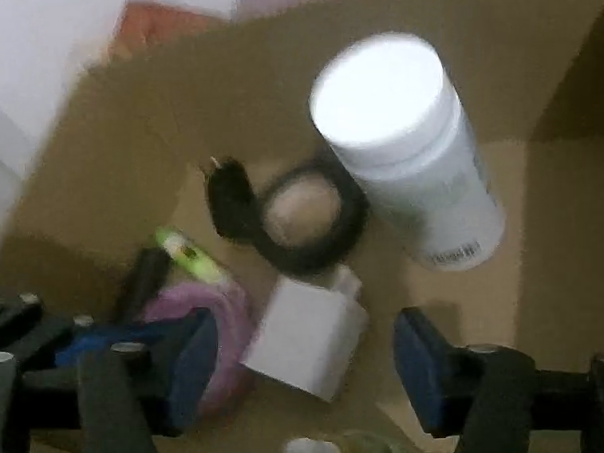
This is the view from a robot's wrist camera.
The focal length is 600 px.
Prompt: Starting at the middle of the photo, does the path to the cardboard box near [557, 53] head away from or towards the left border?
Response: Away from

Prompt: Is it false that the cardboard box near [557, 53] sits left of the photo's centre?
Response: Yes

